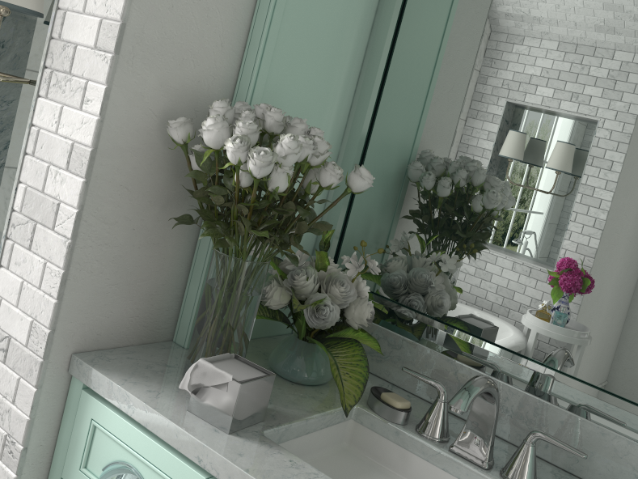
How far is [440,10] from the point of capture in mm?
1904

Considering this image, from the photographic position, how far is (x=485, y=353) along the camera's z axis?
1.80 meters

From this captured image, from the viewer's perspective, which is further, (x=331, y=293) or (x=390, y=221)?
(x=390, y=221)

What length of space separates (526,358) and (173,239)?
0.90 metres

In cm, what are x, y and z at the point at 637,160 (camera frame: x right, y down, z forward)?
(73, -18, 160)

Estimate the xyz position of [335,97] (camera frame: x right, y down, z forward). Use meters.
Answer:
(0.05, -0.40, 1.99)

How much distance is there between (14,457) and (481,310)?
1.14 meters

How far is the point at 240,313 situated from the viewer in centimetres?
159

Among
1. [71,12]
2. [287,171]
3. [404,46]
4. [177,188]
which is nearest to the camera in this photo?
[287,171]

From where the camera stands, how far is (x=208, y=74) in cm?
168

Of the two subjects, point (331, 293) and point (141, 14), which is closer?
point (141, 14)

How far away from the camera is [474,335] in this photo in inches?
72.4

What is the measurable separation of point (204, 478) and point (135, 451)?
200mm

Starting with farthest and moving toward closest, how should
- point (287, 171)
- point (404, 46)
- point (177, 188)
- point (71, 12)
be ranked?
1. point (404, 46)
2. point (177, 188)
3. point (71, 12)
4. point (287, 171)

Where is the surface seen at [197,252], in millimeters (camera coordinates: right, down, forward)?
(-304, 32, 1817)

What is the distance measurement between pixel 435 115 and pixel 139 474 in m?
1.13

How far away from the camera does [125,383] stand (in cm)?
155

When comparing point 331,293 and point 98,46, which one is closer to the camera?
point 98,46

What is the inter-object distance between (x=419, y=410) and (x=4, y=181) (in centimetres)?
129

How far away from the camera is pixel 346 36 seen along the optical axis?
1943mm

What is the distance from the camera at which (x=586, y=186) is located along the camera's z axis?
1.67 metres

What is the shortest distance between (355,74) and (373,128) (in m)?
0.17

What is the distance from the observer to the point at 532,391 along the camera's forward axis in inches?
68.3
